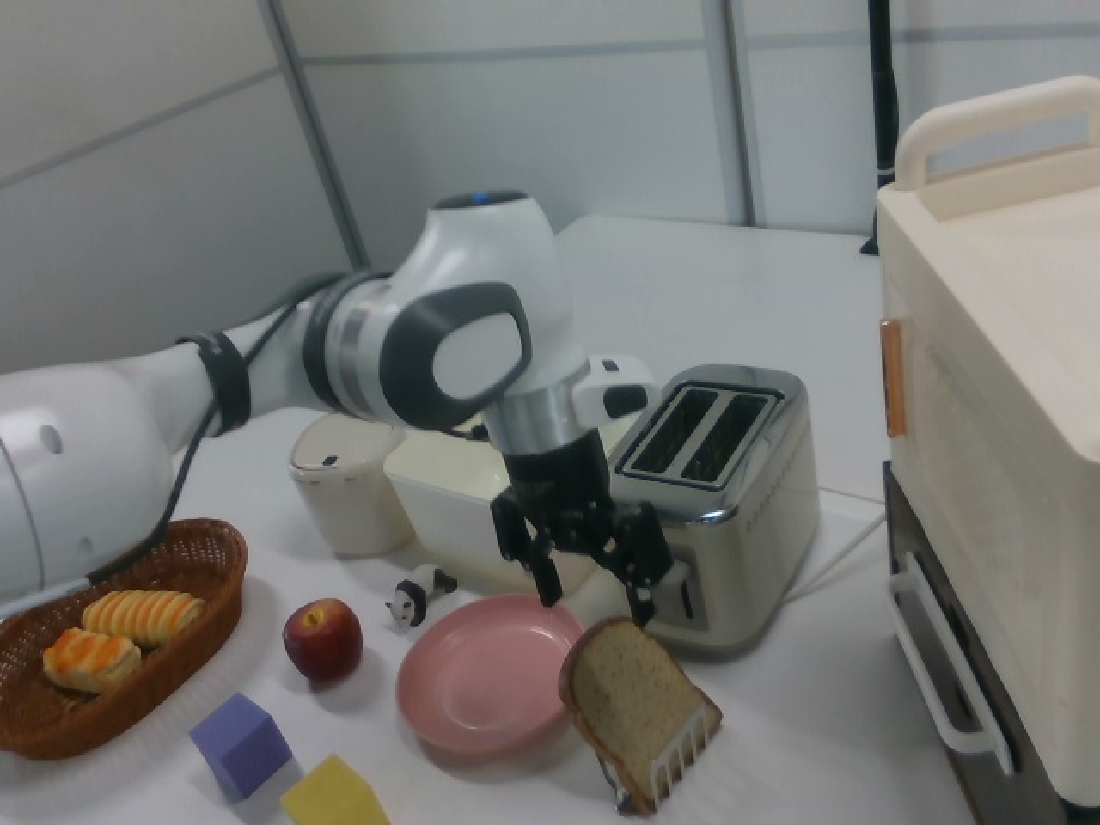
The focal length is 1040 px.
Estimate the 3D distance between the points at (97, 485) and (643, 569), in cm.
40.5
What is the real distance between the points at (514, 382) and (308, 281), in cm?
16.4
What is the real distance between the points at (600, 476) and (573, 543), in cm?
6.7
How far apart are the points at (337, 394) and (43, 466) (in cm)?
22.5
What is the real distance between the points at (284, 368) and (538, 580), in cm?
28.0
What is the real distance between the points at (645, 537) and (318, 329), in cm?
27.7
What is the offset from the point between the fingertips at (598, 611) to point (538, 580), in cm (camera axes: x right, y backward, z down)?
-4.9, -0.6, -2.4
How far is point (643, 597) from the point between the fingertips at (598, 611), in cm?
6.1
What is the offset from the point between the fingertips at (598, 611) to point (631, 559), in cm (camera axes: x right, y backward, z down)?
2.3, 4.0, -4.7
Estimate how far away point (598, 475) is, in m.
0.767
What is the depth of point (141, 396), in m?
0.538
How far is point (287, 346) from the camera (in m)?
0.698
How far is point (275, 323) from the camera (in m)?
0.699
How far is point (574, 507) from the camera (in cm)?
76.2
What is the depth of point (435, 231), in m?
0.675
